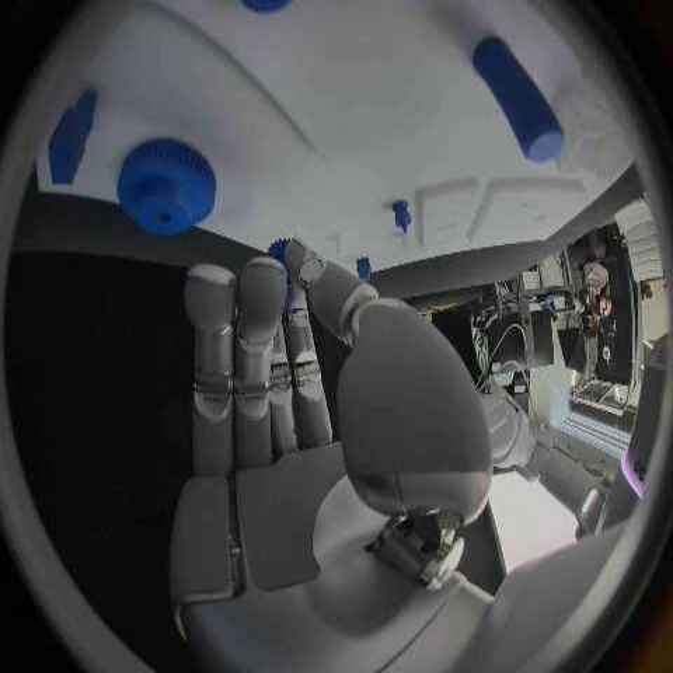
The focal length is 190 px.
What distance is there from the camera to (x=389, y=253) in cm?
24.3

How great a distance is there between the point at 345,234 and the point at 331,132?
0.11 meters

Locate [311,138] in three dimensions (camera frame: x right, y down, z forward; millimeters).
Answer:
(-10, -82, 77)

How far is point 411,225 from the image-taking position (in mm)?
171

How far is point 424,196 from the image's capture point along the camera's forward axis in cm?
12.4

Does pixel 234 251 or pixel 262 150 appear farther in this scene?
pixel 234 251

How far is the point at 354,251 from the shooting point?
0.755ft

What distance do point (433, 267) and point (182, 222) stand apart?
1.264ft

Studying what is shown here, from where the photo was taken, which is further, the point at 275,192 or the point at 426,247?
the point at 426,247

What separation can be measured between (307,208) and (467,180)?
5.01 inches

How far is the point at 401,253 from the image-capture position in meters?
0.25

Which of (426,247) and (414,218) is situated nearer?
(414,218)

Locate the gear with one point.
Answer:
[167,184]

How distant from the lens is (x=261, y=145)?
3.00 inches

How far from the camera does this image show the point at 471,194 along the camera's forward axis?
0.369ft

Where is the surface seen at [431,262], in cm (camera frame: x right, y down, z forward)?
(18.3, -10.8, 30.9)

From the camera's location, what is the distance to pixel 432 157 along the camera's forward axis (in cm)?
8.8

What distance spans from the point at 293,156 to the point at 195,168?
53 millimetres
